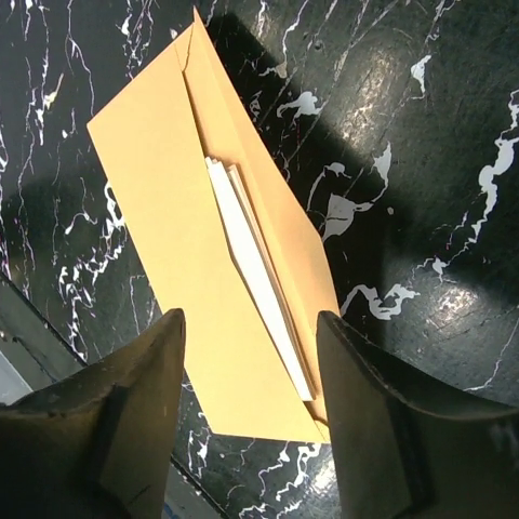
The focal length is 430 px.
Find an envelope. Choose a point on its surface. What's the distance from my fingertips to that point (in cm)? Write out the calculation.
Where the fingertips would meet: at (250, 319), depth ≈ 14.9 cm
Envelope: at (177, 116), depth ≈ 21.9 cm
Ahead = object depth - fingertip depth = 21.9 - 14.9 = 7.0 cm
Right of the fingertips ≈ -3.8 cm
Down from the fingertips ≈ -9.6 cm
Total distance = √(ahead² + right² + down²) = √(7.0² + (-3.8)² + (-9.6)²) = 12.5 cm
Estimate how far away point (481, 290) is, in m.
0.16
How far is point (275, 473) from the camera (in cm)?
26.5
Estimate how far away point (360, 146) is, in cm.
16.8
